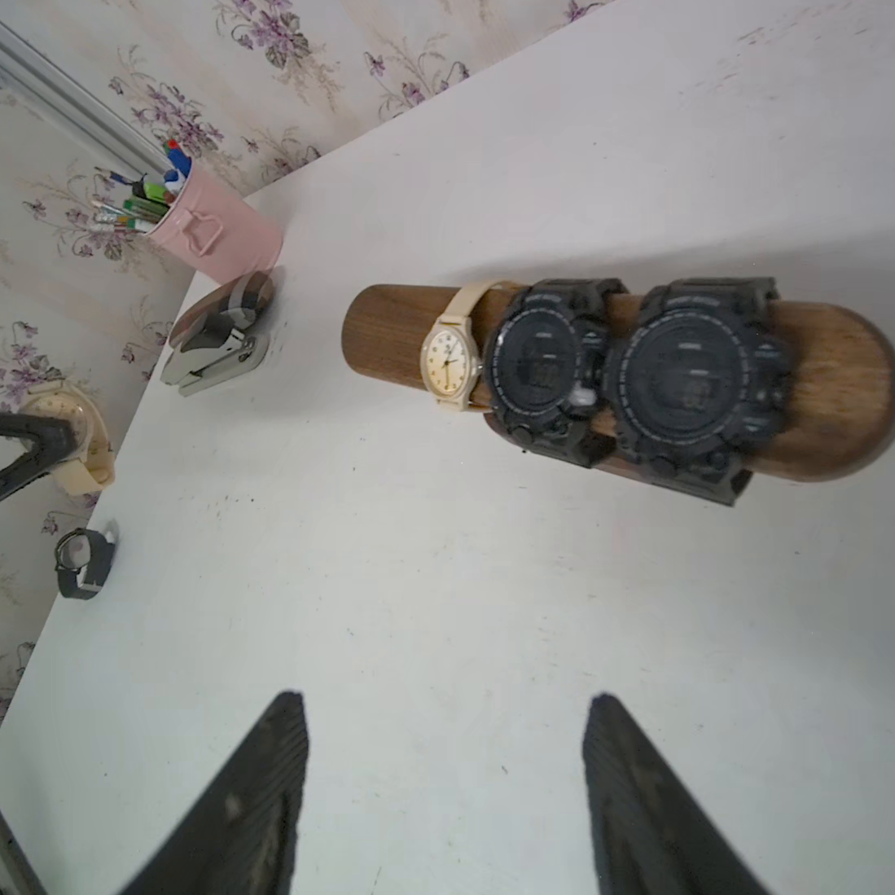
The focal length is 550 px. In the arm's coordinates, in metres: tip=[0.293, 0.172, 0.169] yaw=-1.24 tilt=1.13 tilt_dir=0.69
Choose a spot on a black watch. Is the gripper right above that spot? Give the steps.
Black watch: at (699, 370)
Where the gripper would land: (702, 753)
Error right in the picture ≈ 0.046 m
Error up in the picture ≈ 0.091 m
Picture right, in the arm's axes = (cos(yaw), sin(yaw)) = (cos(-1.24), sin(-1.24)) = (0.325, -0.946)
Picture up, in the arm's axes = (-sin(yaw), cos(yaw)) = (0.946, 0.325)
Move = error right × picture right + error up × picture up = 0.046 × (0.325, -0.946) + 0.091 × (0.946, 0.325) = (0.101, -0.014) m
Target = tip + move = (0.293, 0.172) + (0.101, -0.014) = (0.394, 0.158) m
Distance to move = √(0.101² + (-0.014)²) = 0.102 m
Lined up (within 0.02 m)? 0.102 ≥ 0.02, so no
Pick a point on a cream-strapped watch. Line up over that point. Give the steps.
Cream-strapped watch: at (449, 353)
Where the gripper would land: (702, 753)
Error right in the picture ≈ -0.050 m
Error up in the picture ≈ 0.142 m
Picture right, in the arm's axes = (cos(yaw), sin(yaw)) = (cos(-1.24), sin(-1.24)) = (0.325, -0.946)
Picture up, in the arm's axes = (-sin(yaw), cos(yaw)) = (0.946, 0.325)
Move = error right × picture right + error up × picture up = -0.050 × (0.325, -0.946) + 0.142 × (0.946, 0.325) = (0.118, 0.093) m
Target = tip + move = (0.293, 0.172) + (0.118, 0.093) = (0.411, 0.265) m
Distance to move = √(0.118² + 0.093²) = 0.150 m
Already lined up (within 0.02 m)? 0.150 ≥ 0.02, so no
